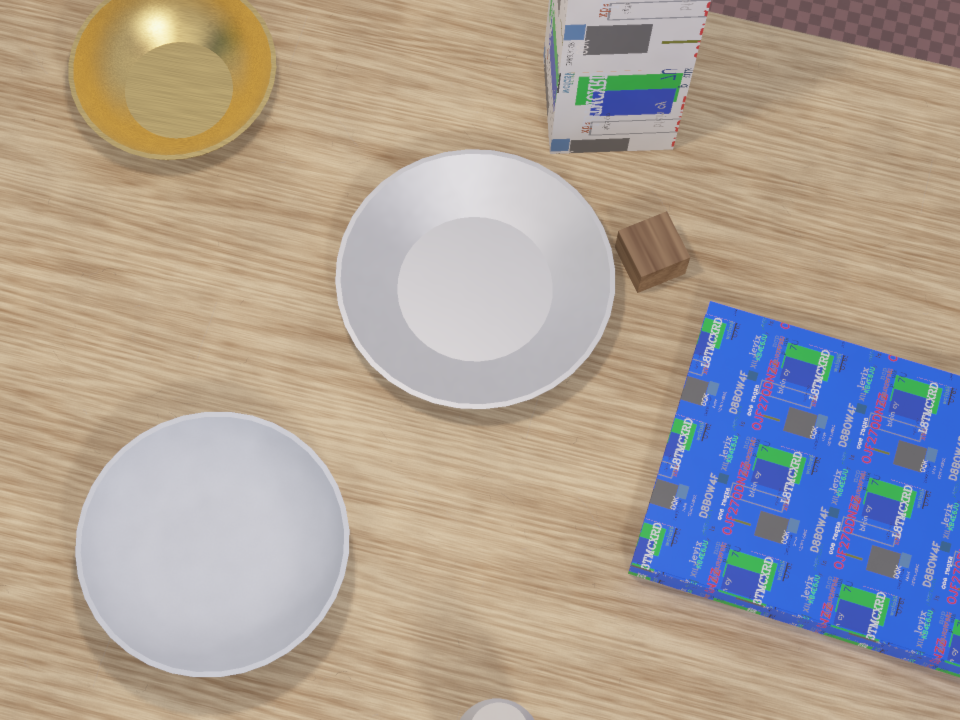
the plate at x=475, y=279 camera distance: 118.5 cm
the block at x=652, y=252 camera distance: 116.9 cm
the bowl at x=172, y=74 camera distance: 122.7 cm
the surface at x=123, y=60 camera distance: 122.6 cm
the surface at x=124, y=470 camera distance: 111.7 cm
